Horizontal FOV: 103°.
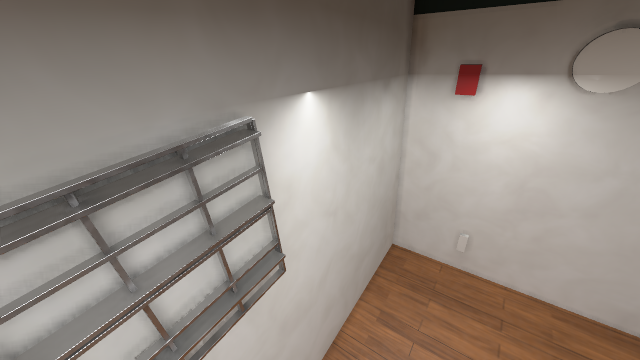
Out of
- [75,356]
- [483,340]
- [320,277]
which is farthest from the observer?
[483,340]

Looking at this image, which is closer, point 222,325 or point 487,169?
point 222,325

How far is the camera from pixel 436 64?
7.111 feet

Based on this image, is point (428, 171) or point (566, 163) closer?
point (566, 163)

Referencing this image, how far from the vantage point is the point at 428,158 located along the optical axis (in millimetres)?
2580

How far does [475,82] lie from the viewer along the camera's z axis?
2.035 meters

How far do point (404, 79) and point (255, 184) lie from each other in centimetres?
181.8

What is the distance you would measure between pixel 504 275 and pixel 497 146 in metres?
1.440

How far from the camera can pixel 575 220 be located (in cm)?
210.4

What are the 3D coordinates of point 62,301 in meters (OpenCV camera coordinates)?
(-0.650, 0.307, 0.648)

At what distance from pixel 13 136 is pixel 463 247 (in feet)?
10.583

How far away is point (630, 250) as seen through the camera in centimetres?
198.6

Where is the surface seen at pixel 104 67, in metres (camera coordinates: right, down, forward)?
(-0.510, -0.266, 0.607)

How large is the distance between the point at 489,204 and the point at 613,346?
149.9 centimetres

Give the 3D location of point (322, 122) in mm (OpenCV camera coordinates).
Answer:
(14, -314, 1399)

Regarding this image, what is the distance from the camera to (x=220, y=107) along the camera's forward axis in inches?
34.56

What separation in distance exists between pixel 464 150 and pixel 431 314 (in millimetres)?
1626

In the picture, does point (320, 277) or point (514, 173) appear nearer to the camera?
point (320, 277)

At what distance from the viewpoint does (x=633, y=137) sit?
5.597 feet

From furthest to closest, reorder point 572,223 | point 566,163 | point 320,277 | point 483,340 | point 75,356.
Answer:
point 483,340 > point 572,223 > point 566,163 > point 320,277 > point 75,356

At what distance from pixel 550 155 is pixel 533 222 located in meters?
0.649

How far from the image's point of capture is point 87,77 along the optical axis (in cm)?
58.7

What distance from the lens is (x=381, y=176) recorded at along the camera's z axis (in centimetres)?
239.9
